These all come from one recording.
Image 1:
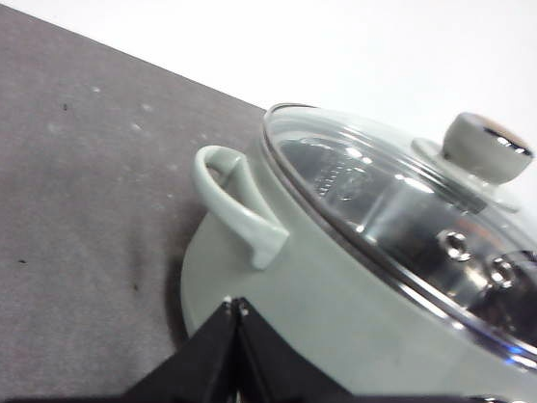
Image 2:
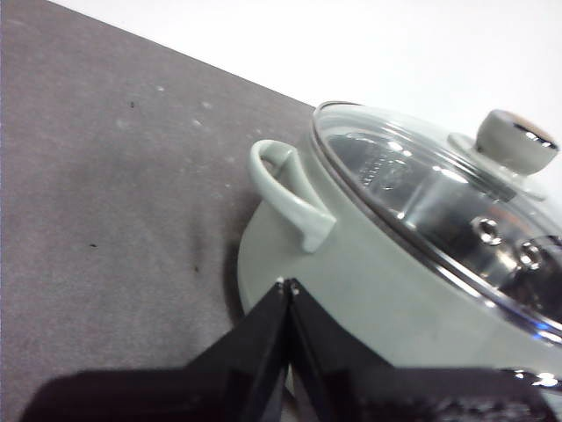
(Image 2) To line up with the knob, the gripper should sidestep right.
